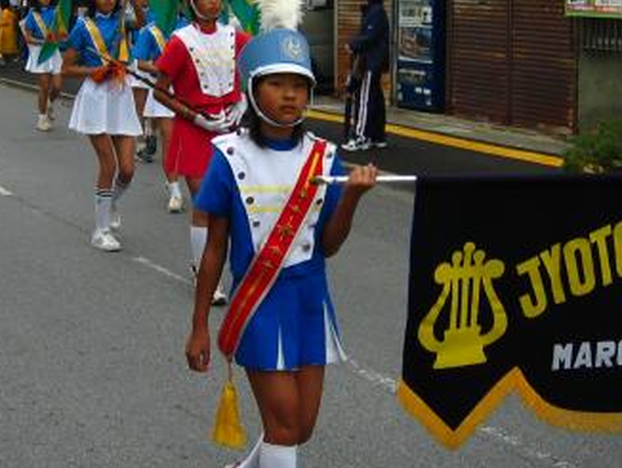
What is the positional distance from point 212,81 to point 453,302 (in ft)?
13.6

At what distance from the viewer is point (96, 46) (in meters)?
10.8

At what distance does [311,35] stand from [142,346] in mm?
14530

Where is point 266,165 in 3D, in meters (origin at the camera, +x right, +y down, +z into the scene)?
(-0.14, -0.22, 4.55)

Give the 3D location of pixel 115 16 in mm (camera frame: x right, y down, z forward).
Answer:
(-1536, -1708, 11075)

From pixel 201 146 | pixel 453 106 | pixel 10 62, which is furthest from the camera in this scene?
pixel 10 62

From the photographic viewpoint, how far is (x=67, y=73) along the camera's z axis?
10639 millimetres

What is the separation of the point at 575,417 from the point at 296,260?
115cm

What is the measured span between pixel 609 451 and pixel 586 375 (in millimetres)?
1191

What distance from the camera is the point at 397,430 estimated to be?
6.30 metres

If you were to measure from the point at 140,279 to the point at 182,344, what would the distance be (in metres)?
1.67

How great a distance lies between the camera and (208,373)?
23.5 ft

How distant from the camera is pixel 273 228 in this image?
4.51 m

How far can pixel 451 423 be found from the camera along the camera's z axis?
15.4ft

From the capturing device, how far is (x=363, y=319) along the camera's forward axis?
8.34m

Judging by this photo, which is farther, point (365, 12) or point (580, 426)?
point (365, 12)

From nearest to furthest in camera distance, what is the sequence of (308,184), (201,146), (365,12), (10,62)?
(308,184) → (201,146) → (365,12) → (10,62)

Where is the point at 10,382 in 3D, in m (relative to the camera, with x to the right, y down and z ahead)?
(-1.47, 0.73, 7.03)

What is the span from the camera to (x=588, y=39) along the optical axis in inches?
638

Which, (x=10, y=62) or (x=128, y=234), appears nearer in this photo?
(x=128, y=234)

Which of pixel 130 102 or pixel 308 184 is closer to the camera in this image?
pixel 308 184

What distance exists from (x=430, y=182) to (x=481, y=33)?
1397cm

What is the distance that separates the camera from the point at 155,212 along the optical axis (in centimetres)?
1208
